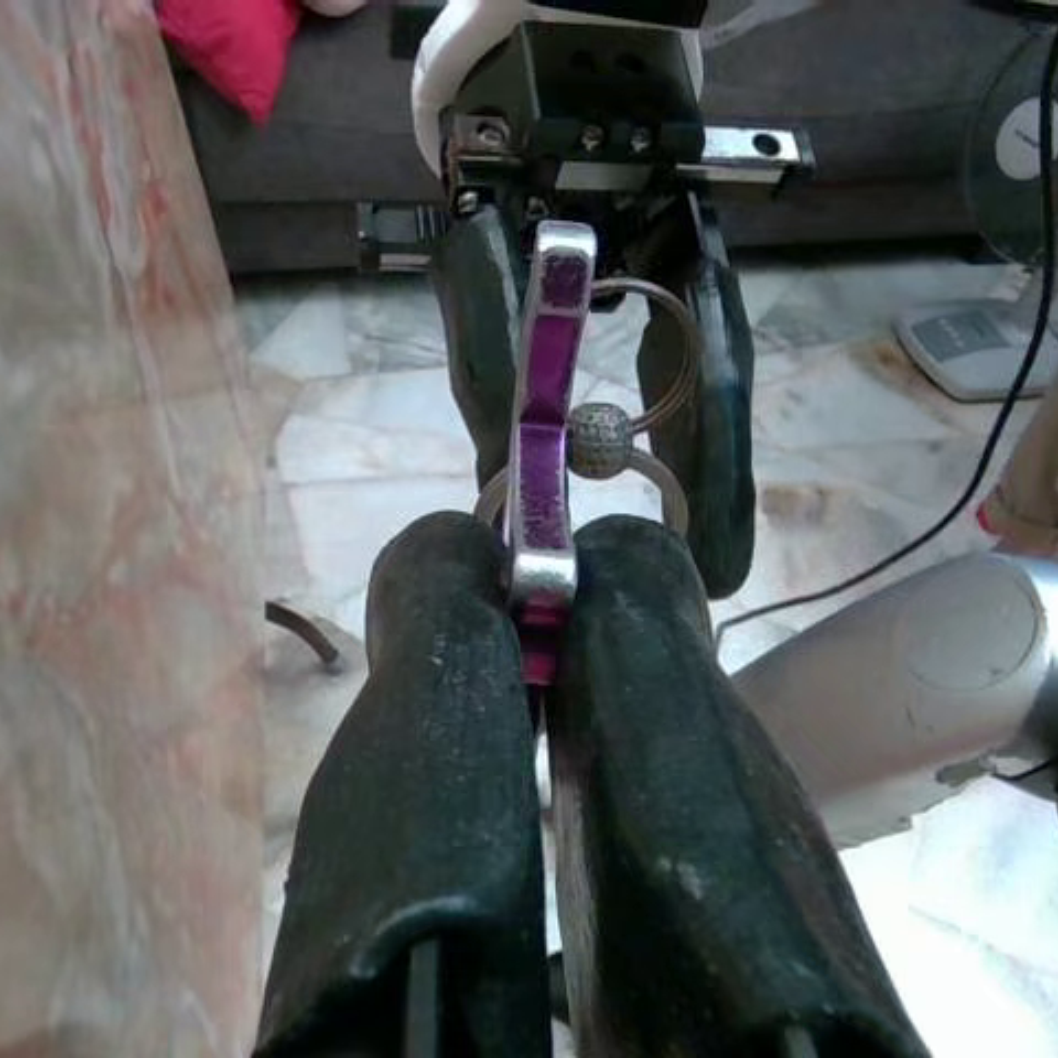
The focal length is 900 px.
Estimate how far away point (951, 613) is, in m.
0.344
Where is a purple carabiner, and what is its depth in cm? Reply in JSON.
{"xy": [565, 247], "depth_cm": 8.7}
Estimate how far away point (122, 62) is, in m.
0.550
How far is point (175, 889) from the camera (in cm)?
45.2
